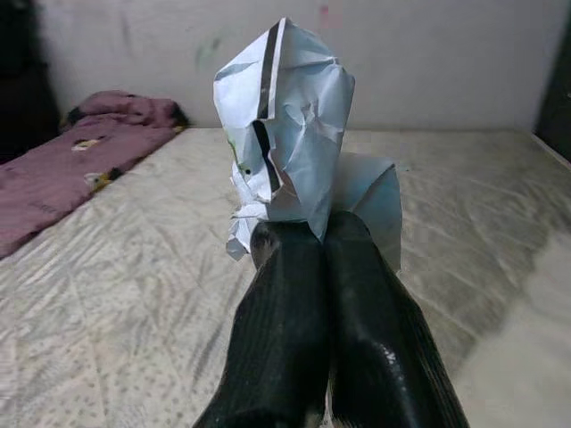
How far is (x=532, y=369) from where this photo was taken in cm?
34.8

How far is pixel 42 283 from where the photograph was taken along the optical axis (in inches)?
27.18

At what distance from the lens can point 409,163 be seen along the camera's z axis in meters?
1.012

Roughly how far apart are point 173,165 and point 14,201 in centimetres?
41.2

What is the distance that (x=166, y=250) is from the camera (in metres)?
0.750

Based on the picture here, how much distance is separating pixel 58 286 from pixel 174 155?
23.51 inches

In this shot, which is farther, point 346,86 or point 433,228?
point 433,228

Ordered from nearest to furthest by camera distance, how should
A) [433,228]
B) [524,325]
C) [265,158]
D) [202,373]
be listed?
[265,158] → [524,325] → [202,373] → [433,228]

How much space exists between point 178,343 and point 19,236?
52.1cm

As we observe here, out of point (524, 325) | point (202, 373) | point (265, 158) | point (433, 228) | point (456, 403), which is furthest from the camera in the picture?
point (433, 228)

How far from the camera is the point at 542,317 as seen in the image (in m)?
0.403

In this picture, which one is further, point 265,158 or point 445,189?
point 445,189

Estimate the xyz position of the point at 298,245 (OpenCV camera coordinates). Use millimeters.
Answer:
(3, 7, 74)

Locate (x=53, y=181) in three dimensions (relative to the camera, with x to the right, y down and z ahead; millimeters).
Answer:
(-643, -89, 1005)

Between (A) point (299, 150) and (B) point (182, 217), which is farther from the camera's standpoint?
(B) point (182, 217)

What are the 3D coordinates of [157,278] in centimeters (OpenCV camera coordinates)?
(-23.8, 12.3, 67.6)

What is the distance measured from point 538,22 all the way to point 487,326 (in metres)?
0.929

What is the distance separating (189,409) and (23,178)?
0.914 m

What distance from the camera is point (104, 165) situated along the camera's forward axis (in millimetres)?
1067

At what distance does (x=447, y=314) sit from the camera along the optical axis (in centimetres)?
56.4

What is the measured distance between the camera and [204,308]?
1.982 ft

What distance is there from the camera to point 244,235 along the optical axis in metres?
0.102

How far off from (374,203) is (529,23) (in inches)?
48.53
